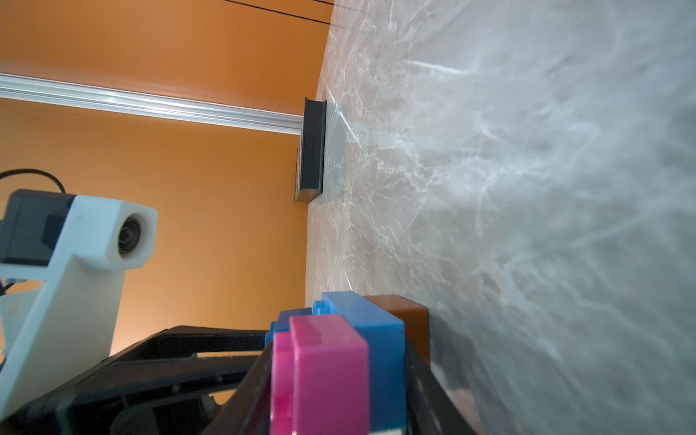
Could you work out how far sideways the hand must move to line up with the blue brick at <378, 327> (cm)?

The side offset from the fingertips to the blue brick at <378, 327> works out to 1.2 cm to the right.

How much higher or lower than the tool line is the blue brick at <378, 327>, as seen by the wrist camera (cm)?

Relative to where the jaws point in the wrist view, the blue brick at <378, 327> is 1.8 cm up.

